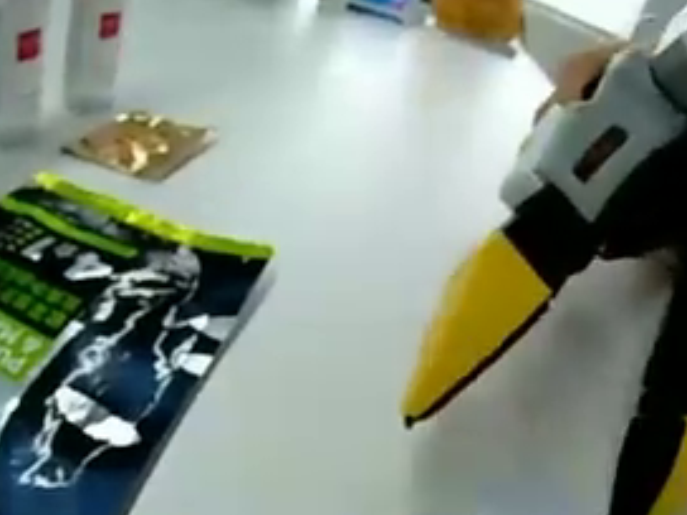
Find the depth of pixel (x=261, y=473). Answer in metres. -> 0.128
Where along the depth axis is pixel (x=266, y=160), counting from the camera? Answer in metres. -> 0.284
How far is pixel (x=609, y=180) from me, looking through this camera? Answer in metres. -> 0.126
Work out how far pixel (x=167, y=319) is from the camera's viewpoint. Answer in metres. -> 0.160
